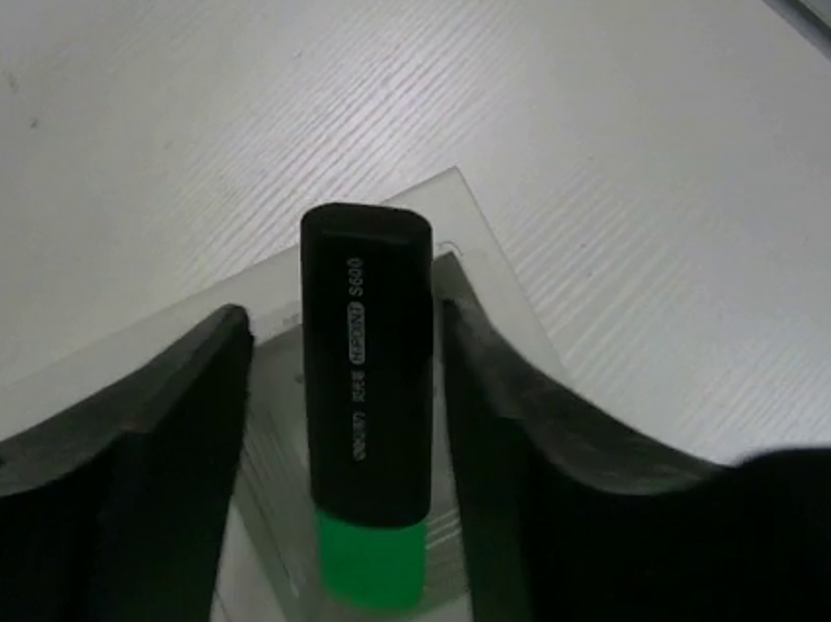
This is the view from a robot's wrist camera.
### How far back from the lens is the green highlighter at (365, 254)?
Estimated at 5.5 inches.

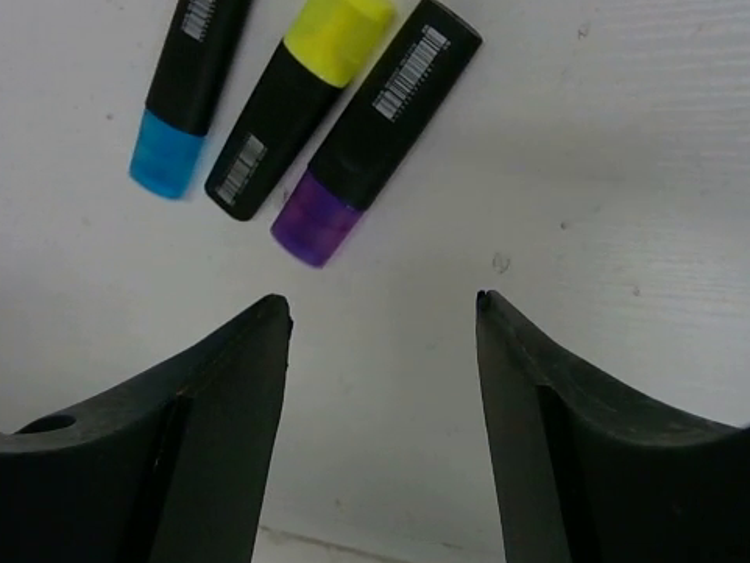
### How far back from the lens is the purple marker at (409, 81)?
Estimated at 7.8 inches.

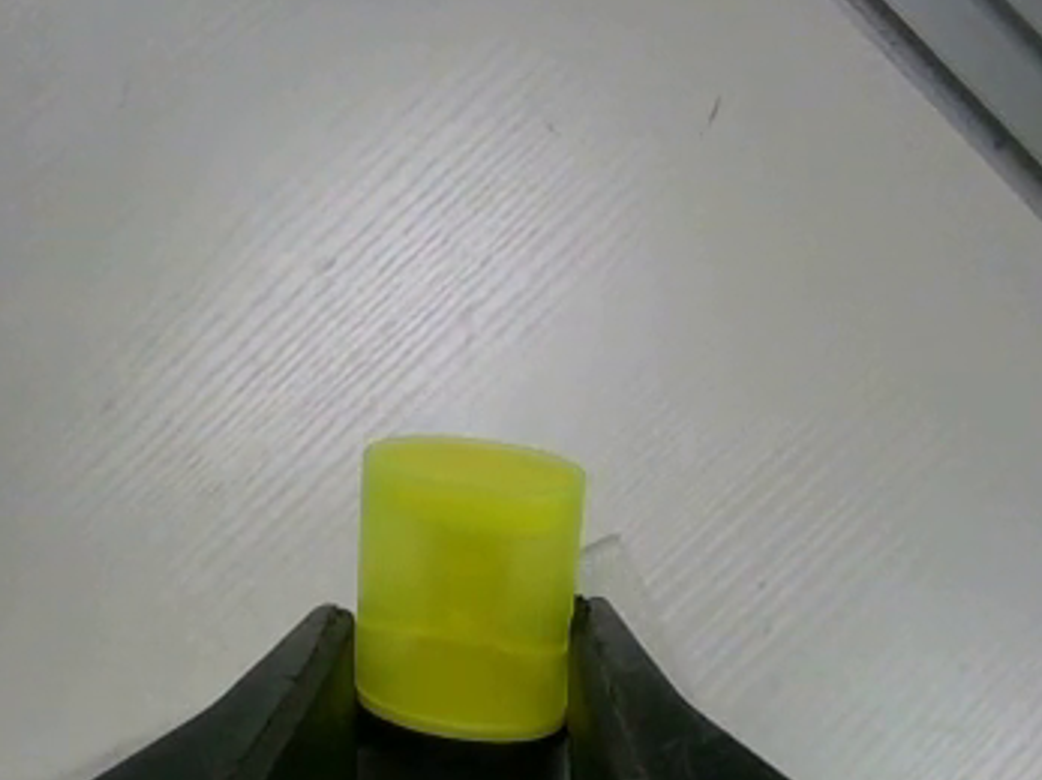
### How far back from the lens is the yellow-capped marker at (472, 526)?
Estimated at 5.3 inches.

